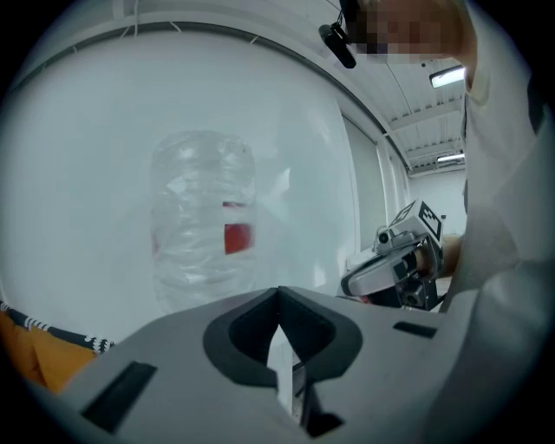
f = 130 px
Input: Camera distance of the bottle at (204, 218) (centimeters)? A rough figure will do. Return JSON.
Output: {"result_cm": 21}
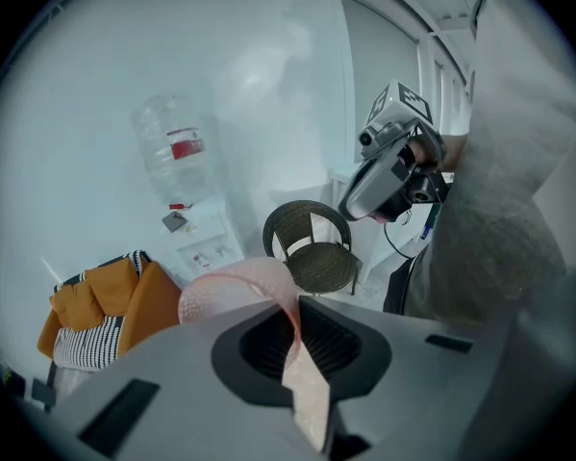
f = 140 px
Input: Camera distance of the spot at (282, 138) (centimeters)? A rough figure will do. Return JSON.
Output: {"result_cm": 77}
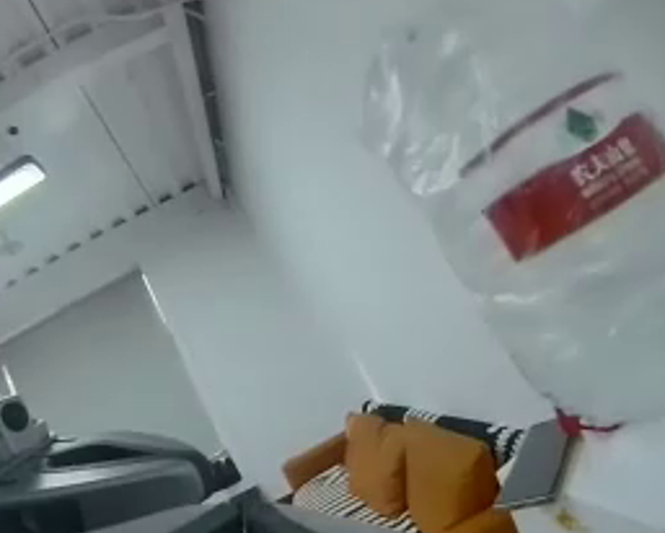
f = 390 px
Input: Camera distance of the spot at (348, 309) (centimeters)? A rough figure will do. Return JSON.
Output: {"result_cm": 204}
